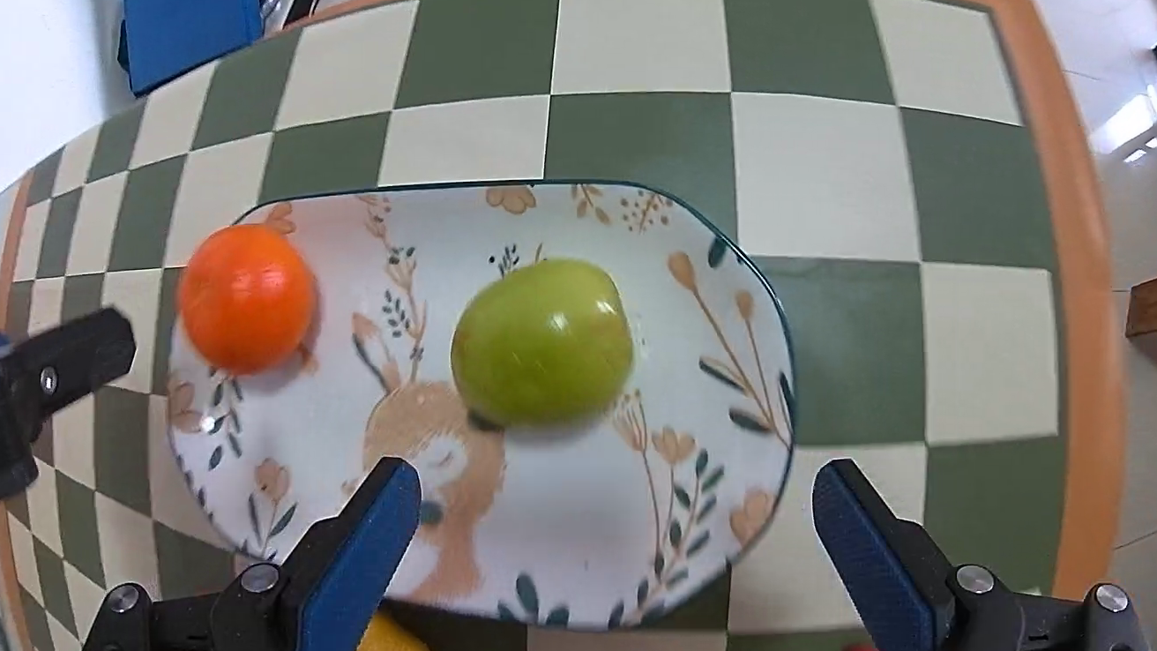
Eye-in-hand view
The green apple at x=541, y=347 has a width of 57 millimeters.
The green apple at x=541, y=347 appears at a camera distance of 159 millimeters.
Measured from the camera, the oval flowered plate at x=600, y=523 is 190 millimeters away.
